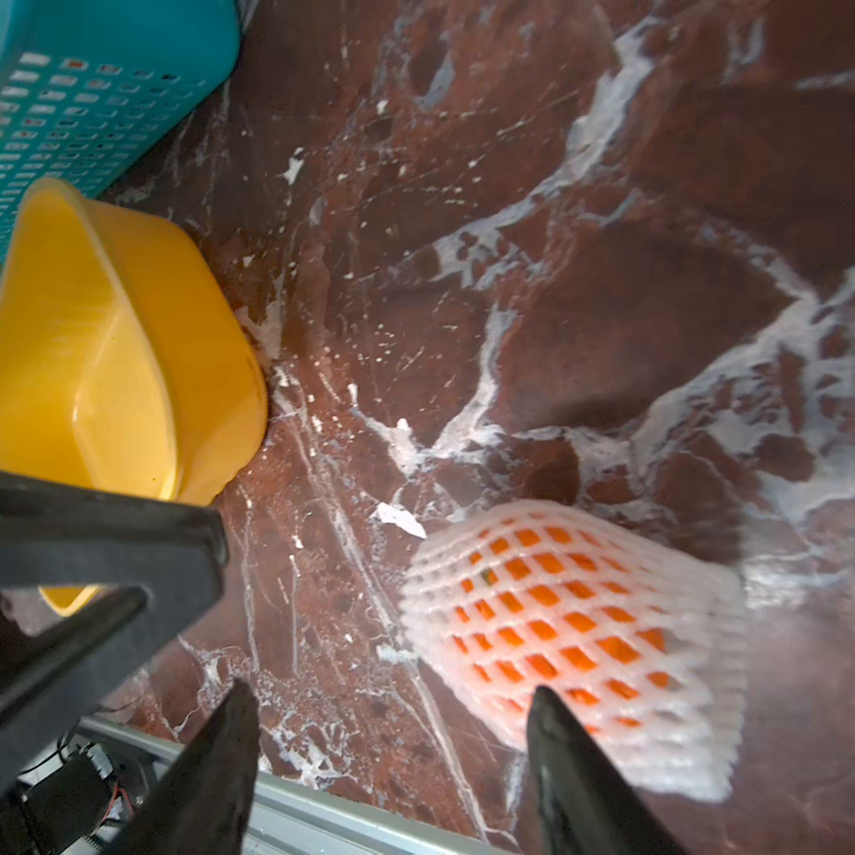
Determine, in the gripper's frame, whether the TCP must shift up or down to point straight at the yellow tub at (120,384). down
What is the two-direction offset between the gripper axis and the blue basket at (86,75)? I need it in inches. left 4.7; up 4.7
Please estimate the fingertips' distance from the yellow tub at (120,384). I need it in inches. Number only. 12.2
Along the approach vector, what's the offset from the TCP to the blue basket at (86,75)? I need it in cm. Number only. 16.1
